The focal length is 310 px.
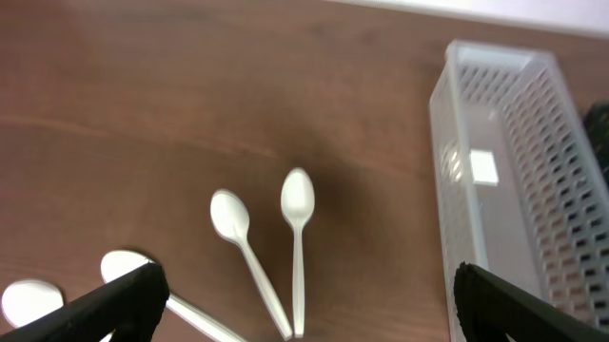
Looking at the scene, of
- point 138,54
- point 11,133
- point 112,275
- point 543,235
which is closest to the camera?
point 112,275

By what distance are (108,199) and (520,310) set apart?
0.379 m

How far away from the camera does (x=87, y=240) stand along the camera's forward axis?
12.36 inches

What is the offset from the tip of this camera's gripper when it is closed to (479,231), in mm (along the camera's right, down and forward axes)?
(145, 17, 163)

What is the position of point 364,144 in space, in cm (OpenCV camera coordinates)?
(7.4, -3.4, 39.8)

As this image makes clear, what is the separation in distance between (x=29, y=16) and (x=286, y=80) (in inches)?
16.24

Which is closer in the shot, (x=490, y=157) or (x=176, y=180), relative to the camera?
(x=176, y=180)

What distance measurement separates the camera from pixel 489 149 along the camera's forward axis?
15.84 inches

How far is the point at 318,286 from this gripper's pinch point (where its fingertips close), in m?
0.229

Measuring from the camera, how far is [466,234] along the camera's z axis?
0.276 meters

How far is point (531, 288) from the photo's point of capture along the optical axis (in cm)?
31.9

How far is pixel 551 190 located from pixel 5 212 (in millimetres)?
582

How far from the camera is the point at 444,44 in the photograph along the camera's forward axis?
1.662 feet

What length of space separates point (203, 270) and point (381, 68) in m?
0.370

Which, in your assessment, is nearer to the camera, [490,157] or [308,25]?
[490,157]

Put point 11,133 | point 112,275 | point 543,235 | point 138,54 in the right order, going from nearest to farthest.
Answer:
point 112,275, point 543,235, point 11,133, point 138,54

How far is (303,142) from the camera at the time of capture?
39.1cm

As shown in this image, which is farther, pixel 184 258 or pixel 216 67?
pixel 216 67

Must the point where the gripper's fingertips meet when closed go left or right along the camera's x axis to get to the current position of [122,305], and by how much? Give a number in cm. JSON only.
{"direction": "left", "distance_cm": 4.4}

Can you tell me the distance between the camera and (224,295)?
299 millimetres

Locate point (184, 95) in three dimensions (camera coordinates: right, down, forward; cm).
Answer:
(-16.6, -10.3, 41.6)

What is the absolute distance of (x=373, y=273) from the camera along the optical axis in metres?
0.319

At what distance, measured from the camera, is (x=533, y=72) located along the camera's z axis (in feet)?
1.227

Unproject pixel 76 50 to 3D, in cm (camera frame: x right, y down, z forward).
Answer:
(-33.4, -17.5, 44.2)

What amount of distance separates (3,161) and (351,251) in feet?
1.332

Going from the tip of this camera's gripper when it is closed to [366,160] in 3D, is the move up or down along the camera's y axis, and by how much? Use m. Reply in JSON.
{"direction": "up", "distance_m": 0.048}

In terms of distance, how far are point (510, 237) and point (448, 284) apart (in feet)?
0.325
